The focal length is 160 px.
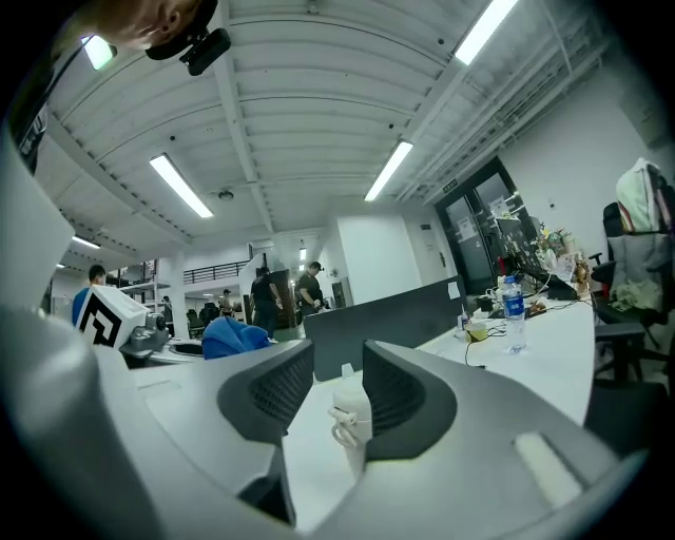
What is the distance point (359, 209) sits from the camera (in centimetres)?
297.8

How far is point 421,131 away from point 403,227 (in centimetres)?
185.3

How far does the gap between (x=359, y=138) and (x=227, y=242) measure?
341.7 cm

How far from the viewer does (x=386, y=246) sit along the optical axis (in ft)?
9.500

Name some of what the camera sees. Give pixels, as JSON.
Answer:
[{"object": "container", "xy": [349, 412]}]

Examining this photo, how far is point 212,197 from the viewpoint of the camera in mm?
2129

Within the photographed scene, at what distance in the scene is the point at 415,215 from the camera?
10.751 feet

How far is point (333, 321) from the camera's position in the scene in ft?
1.749

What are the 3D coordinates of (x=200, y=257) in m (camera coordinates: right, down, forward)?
(-7.040, -0.298, 6.786)

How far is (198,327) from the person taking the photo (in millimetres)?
4045

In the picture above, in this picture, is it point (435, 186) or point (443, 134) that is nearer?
point (443, 134)

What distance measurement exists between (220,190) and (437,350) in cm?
276.3

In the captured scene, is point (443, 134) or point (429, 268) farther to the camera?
point (429, 268)

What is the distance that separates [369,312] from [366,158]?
7.910 ft

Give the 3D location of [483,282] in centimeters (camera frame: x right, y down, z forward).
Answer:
(306.3, 38.8, 265.6)

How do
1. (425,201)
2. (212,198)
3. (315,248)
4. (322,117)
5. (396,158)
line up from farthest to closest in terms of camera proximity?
(315,248) → (425,201) → (212,198) → (396,158) → (322,117)

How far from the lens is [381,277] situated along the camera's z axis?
272.4 centimetres

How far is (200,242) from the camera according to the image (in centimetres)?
312.5
